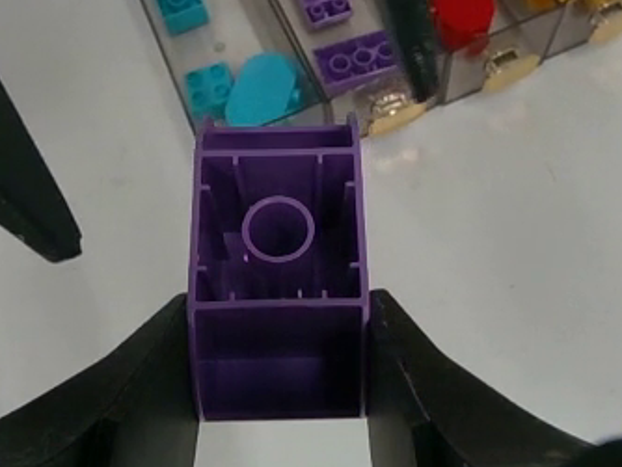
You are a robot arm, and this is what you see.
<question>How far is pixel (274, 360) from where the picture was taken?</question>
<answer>Approximately 14.0 centimeters.</answer>
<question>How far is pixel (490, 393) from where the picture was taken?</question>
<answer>Approximately 9.4 centimeters.</answer>
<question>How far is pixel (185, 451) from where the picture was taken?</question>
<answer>Approximately 12.3 centimeters.</answer>
